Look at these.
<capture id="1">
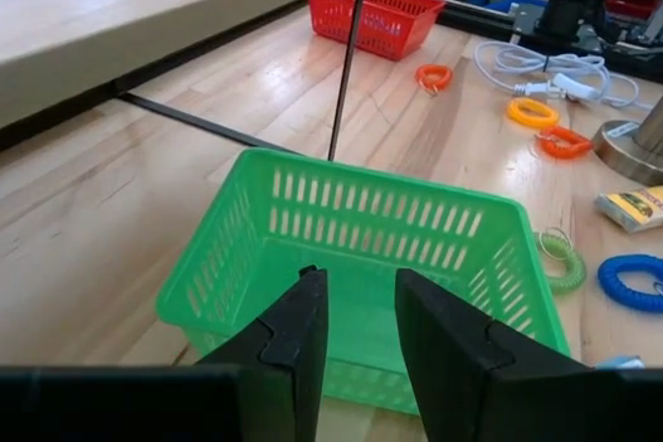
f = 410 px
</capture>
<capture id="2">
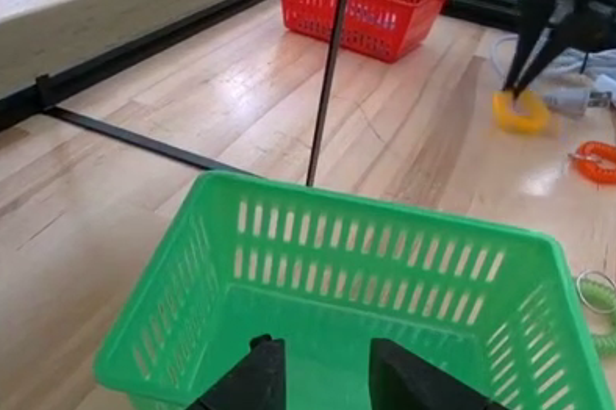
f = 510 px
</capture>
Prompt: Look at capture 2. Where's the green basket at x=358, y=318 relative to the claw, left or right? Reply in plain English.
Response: Confirmed: right.

